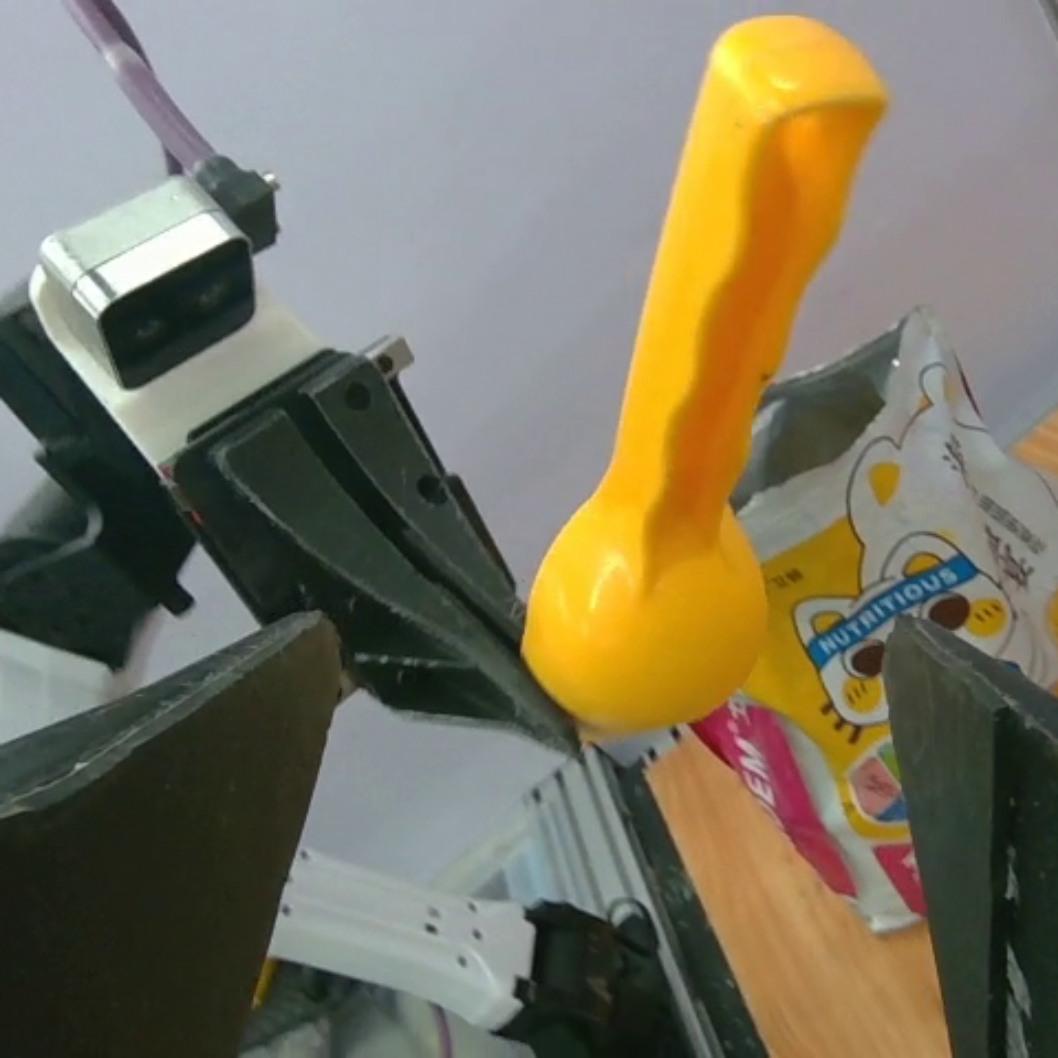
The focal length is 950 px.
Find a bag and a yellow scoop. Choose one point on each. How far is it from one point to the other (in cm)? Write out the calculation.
Bag: at (902, 519), depth ≈ 47.4 cm
Yellow scoop: at (642, 638), depth ≈ 21.2 cm
Gap in the image plane ≈ 13.5 cm
Depth gap = 47.4 - 21.2 = 26.2 cm
Distance = √(gap in the image plane² + depth gap²) = √(13.5² + 26.2²) = 29.5 cm
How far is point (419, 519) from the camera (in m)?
0.261
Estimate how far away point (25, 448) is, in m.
0.685
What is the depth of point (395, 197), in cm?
68.5
